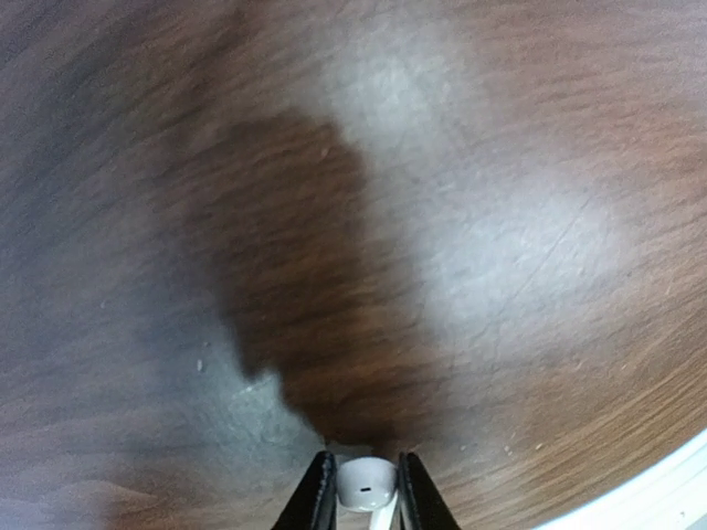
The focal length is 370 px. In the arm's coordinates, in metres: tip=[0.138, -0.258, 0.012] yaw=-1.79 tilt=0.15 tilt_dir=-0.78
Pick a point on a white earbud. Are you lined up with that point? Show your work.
White earbud: at (367, 480)
Going straight down, the gripper lands at: (367, 469)
Gap right in the picture ≈ -0.001 m
Gap up in the picture ≈ 0.003 m
Picture right, in the arm's axes = (cos(yaw), sin(yaw)) = (cos(-1.79), sin(-1.79)) = (-0.217, -0.976)
Picture up, in the arm's axes = (-sin(yaw), cos(yaw)) = (0.976, -0.217)
Move = gap right * picture right + gap up * picture up = -0.001 * (-0.217, -0.976) + 0.003 * (0.976, -0.217) = (0.003, 0.000) m
New position = tip + move = (0.138, -0.258) + (0.003, 0.000) = (0.141, -0.258) m
Distance to move = sqrt(0.003^2 + 0.000^2) = 0.003 m
Lined up (within 0.02 m)? 0.003 < 0.02, so yes
